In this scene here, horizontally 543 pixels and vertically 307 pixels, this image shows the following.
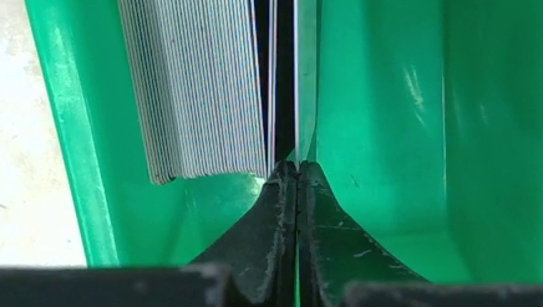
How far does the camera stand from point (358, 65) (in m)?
0.189

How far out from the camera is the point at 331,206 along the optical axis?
11.1 centimetres

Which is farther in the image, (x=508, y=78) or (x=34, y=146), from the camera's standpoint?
(x=34, y=146)

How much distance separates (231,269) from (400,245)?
142 millimetres

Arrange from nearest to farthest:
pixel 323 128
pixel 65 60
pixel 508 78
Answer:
pixel 65 60 → pixel 508 78 → pixel 323 128

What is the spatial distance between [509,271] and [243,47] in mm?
98

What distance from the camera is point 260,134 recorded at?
0.468ft

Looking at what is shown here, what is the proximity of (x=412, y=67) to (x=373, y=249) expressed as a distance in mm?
116

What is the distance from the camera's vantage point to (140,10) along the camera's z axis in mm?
130

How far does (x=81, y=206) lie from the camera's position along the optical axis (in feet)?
0.413

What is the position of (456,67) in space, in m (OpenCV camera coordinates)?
(0.063, -0.029, 0.178)

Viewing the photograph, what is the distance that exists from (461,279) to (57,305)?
0.178 meters

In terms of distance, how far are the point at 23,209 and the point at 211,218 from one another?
0.236 ft

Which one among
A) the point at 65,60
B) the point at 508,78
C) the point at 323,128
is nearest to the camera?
the point at 65,60

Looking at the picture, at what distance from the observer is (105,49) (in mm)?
124

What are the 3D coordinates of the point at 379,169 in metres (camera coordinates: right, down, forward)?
(0.041, 0.006, 0.204)

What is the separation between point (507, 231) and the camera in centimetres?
15.2

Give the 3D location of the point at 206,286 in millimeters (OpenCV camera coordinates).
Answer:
(-4, 8, 34)

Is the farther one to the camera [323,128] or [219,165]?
[323,128]

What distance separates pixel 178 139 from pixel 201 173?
1.1 cm

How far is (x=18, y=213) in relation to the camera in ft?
0.699

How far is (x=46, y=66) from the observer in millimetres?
114
